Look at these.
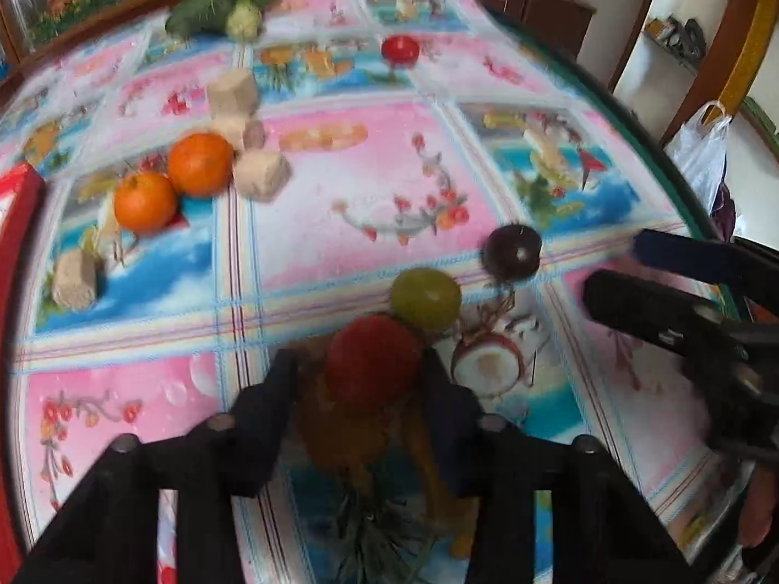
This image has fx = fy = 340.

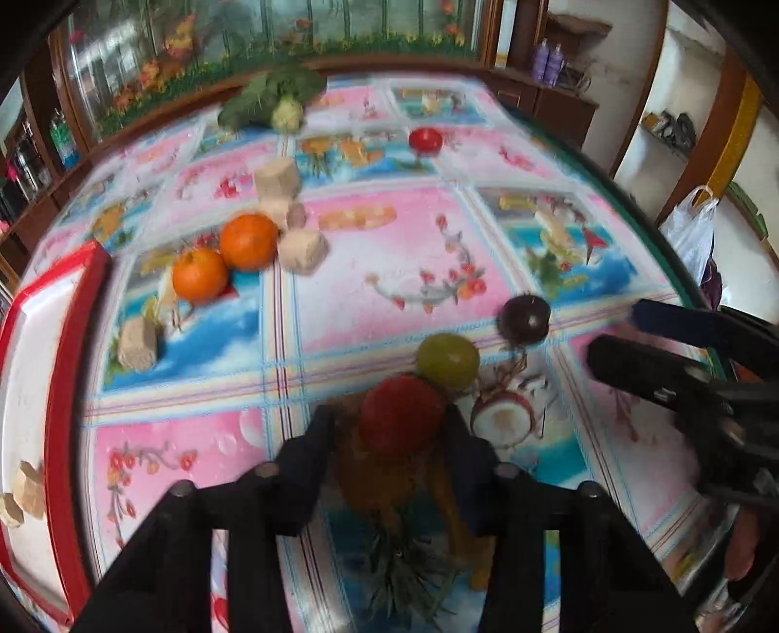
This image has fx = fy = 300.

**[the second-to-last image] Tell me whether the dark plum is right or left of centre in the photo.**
right

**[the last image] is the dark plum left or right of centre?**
right

